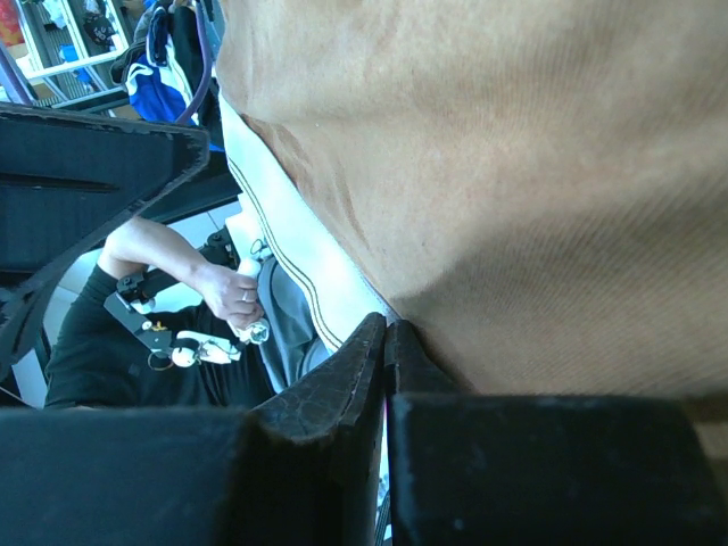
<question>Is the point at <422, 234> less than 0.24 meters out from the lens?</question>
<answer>yes</answer>
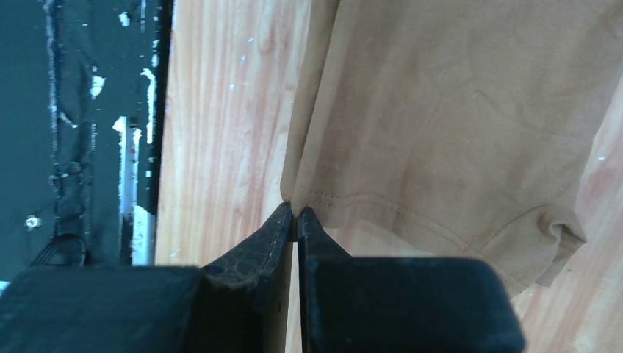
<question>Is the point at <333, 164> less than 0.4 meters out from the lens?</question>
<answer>yes</answer>
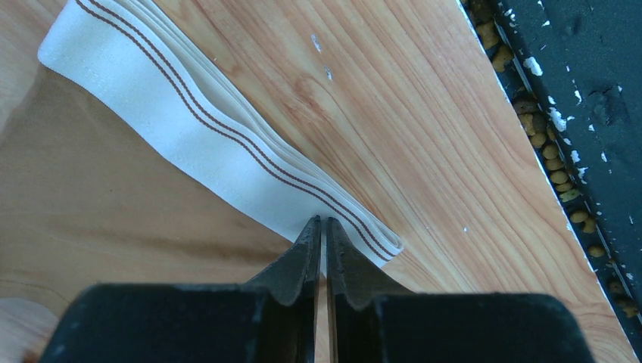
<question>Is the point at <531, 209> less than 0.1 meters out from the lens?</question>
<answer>no</answer>
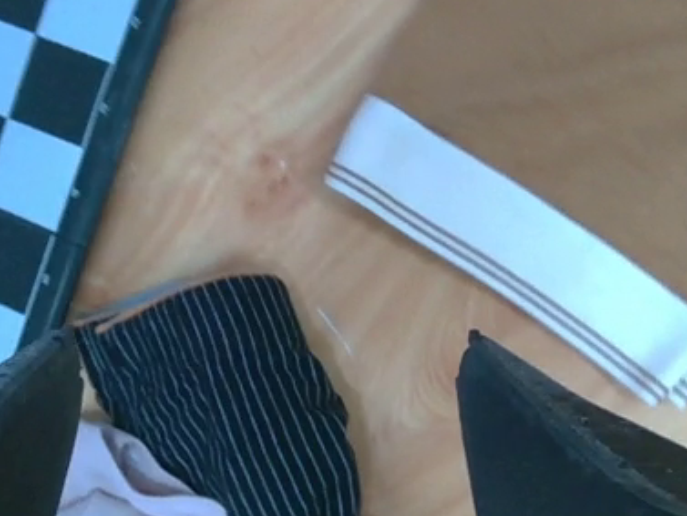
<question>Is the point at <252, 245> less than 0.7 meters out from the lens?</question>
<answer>yes</answer>
